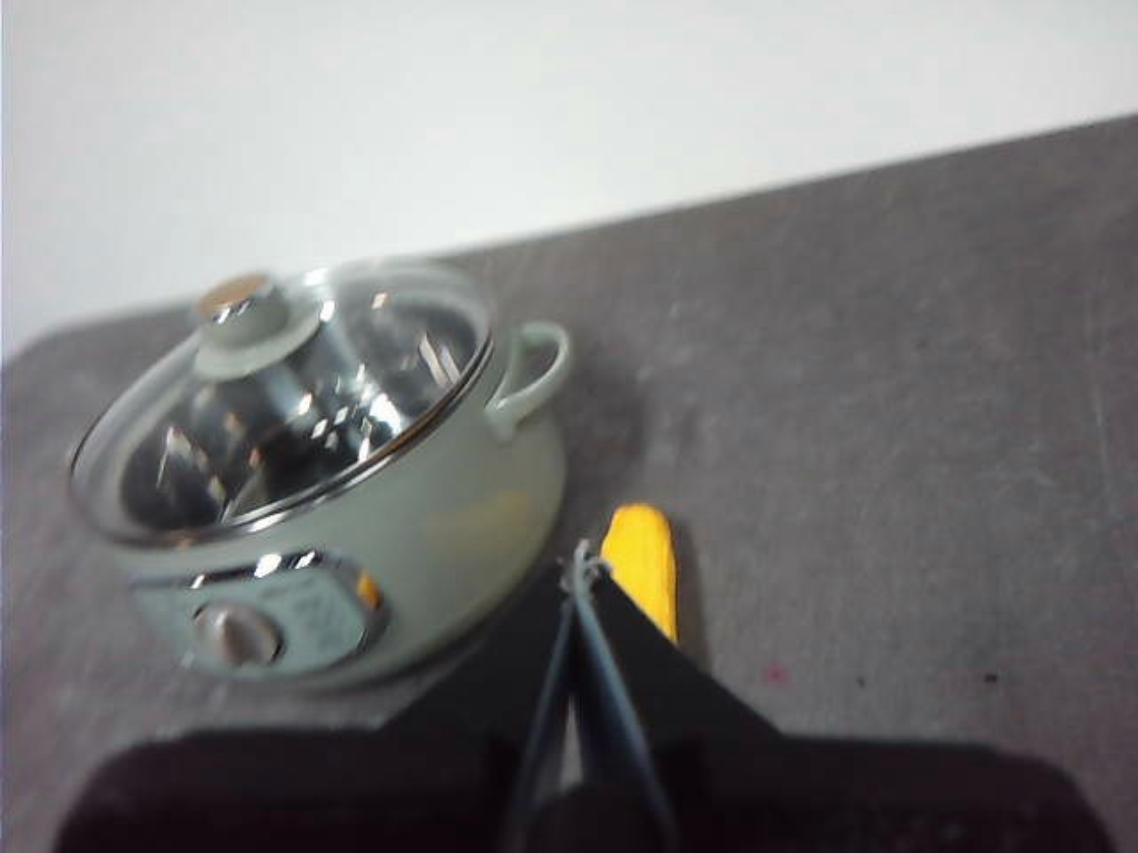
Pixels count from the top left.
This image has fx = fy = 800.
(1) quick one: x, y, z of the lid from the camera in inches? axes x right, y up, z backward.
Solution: (-7.9, -0.5, -20.1)
